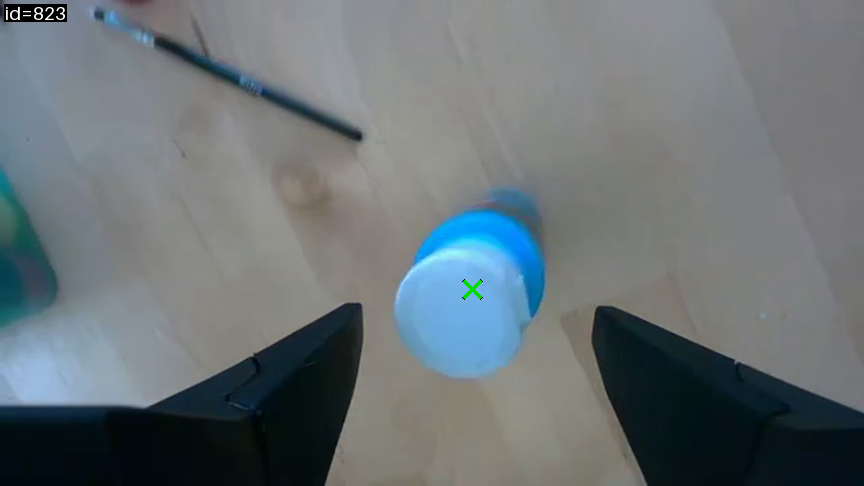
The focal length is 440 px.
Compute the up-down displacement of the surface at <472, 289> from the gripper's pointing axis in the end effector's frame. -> Up: 0.018 m.
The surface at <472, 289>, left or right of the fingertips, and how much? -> Left: 0.003 m.
